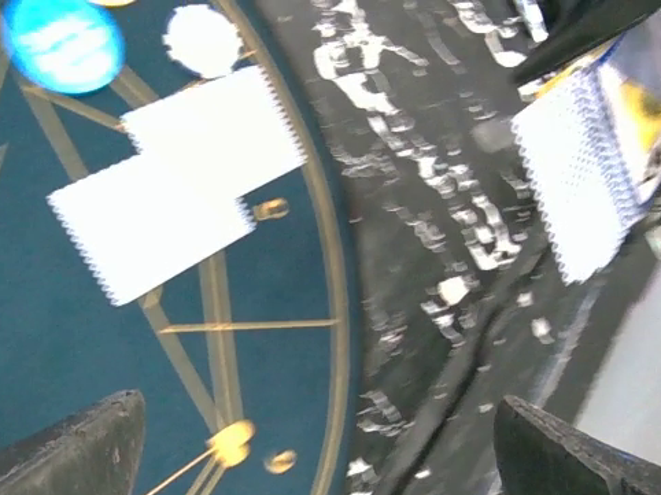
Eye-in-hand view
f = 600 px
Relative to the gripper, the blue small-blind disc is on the left.
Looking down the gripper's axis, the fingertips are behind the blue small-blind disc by 20.7 centimeters.
